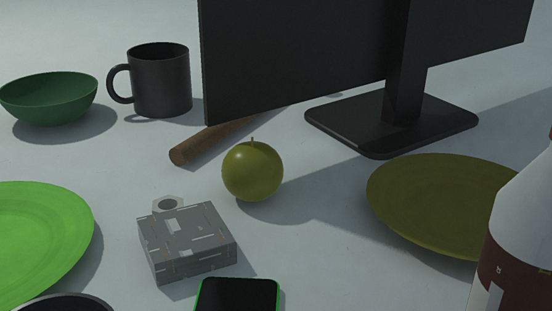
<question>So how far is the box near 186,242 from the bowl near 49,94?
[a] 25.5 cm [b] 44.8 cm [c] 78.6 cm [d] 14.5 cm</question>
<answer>[b] 44.8 cm</answer>
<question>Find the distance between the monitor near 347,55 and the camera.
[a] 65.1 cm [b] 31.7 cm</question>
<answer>[a] 65.1 cm</answer>
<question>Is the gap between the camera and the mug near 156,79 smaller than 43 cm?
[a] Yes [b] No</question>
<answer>[b] No</answer>
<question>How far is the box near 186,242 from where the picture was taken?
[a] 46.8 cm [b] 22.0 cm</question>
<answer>[a] 46.8 cm</answer>
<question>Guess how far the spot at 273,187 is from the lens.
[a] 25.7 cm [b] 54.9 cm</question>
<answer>[b] 54.9 cm</answer>
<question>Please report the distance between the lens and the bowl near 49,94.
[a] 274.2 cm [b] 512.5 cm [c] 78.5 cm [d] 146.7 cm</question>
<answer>[c] 78.5 cm</answer>
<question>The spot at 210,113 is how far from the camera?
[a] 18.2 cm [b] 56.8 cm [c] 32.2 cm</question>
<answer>[b] 56.8 cm</answer>
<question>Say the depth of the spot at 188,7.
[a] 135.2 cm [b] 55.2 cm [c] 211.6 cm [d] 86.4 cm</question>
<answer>[a] 135.2 cm</answer>
